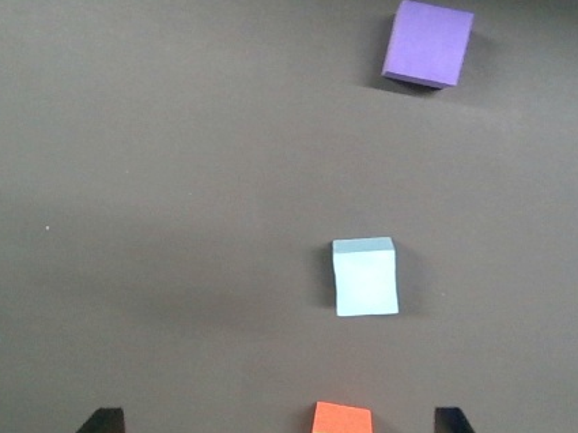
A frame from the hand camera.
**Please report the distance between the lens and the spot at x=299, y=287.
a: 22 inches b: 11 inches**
a

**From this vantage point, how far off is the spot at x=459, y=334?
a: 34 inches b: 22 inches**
b

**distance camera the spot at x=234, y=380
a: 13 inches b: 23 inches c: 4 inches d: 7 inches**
b

